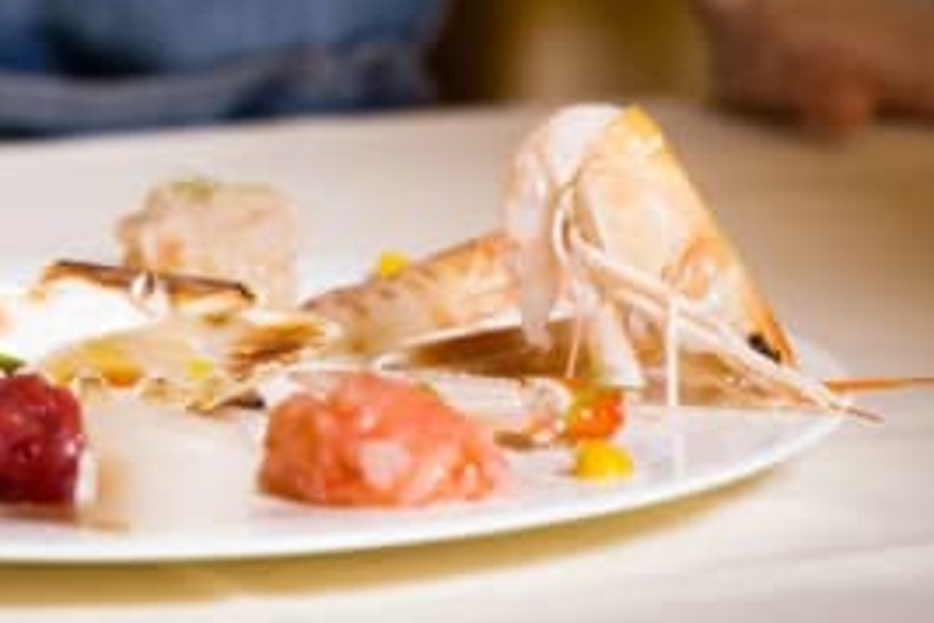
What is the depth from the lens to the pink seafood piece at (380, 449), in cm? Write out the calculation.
Opposite edges: (258, 463), (505, 461)
Physical size across the view ≈ 4.0 cm
Apparent size = √((505 − 258)² + (463 − 461)²) = 247 px
Focal length ≈ 5990 px
Distance = focal length × physical size / apparent size = 5990 × 4.0 / 247 = 97.0 cm
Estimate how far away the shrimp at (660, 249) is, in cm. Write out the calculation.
Opposite edges: (576, 104), (779, 403)
Physical size across the view ≈ 6.3 cm
Apparent size = √((779 − 576)² + (403 − 104)²) = 361 px
Distance = focal length × physical size / apparent size = 5990 × 6.3 / 361 = 104.5 cm
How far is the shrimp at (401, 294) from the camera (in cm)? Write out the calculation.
Opposite edges: (305, 309), (504, 240)
Physical size across the view ≈ 3.8 cm
Apparent size = √((504 − 305)² + (309 − 240)²) = 211 px
Distance = focal length × physical size / apparent size = 5990 × 3.8 / 211 = 107.9 cm
